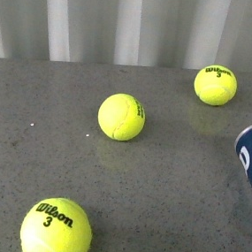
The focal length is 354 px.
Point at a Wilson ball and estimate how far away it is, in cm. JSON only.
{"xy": [55, 233], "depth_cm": 31.7}
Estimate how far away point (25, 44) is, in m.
0.740
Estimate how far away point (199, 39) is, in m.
0.690
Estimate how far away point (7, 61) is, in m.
0.711
